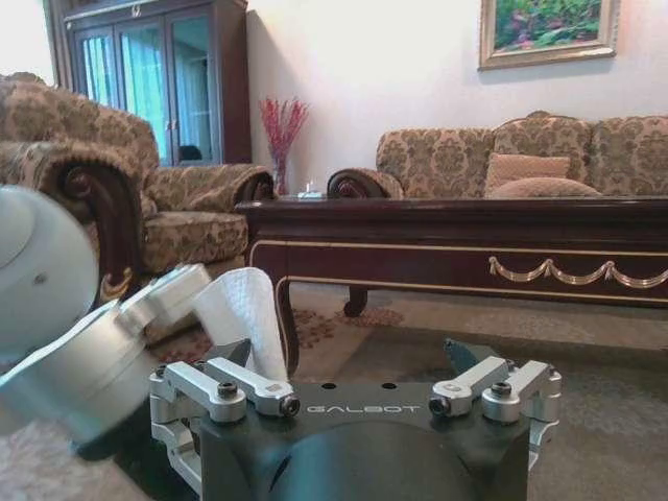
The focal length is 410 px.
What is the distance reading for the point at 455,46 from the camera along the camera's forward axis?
2.802m

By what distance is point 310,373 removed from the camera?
1221mm

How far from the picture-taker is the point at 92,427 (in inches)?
9.06

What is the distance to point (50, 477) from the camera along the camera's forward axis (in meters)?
0.776

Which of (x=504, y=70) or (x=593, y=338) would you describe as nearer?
(x=593, y=338)

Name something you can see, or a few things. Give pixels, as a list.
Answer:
- white wrapper (245,312)

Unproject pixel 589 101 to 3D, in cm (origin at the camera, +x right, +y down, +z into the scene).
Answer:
(165.5, -96.2, 257.4)

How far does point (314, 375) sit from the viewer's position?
1.205 meters

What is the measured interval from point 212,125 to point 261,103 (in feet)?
1.349

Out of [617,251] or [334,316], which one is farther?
[334,316]

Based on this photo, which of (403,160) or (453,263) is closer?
(453,263)

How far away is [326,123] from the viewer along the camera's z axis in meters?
3.201

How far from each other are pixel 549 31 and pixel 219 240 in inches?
98.80

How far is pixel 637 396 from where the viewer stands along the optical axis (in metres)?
1.049

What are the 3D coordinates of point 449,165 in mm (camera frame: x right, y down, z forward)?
(771, -561, 2613)

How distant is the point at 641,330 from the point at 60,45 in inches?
173.15

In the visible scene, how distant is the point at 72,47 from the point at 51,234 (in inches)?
165.88

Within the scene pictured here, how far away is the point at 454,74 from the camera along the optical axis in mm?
2831
